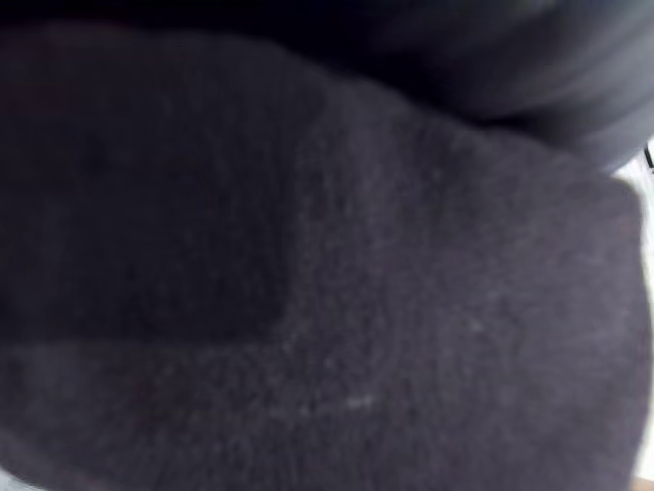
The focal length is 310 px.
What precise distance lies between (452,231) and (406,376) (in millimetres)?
30

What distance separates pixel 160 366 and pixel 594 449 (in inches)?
3.42

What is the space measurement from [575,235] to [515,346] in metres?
0.029

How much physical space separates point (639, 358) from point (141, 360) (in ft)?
0.336

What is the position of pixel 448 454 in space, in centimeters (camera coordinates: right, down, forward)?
(2.0, 3.6, 5.5)

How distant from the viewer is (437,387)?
0.193ft

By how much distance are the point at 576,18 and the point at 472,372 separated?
0.062 meters

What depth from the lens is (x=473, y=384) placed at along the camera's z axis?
0.061 m

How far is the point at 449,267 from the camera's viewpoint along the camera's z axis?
63mm

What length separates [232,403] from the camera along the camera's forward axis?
54 mm

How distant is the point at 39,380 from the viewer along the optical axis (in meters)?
0.050

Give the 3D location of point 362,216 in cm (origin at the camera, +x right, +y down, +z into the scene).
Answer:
(0.5, -0.7, 5.9)

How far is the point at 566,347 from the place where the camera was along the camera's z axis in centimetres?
6.6

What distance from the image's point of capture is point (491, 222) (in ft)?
0.210

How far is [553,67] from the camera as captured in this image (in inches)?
2.09

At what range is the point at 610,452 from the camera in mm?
64

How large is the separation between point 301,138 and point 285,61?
15 millimetres

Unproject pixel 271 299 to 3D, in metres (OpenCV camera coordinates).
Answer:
(-0.011, 0.008, 0.054)
